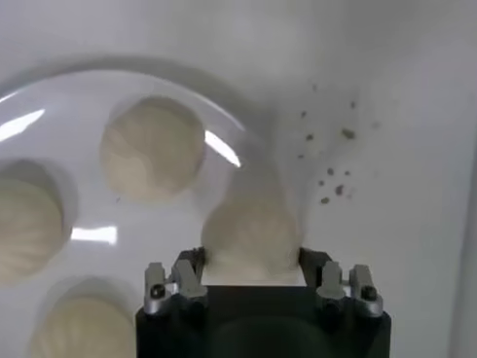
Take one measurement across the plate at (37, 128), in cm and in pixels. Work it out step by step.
Real size ≈ 18.8 cm
Opposite edges: (29, 84), (113, 299)
Size in the image = √((113 - 29)² + (299 - 84)²) = 231 px
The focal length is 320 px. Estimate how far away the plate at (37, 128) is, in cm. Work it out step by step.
Distance = focal length · real size / size in the image = 320 · 18.8 / 231 = 26.0 cm
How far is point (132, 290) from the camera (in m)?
0.282
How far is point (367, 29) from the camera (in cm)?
31.7
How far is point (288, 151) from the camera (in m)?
0.307
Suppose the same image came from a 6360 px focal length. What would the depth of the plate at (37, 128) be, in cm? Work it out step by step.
Distance = focal length · real size / size in the image = 6360 · 18.8 / 231 = 517.6 cm
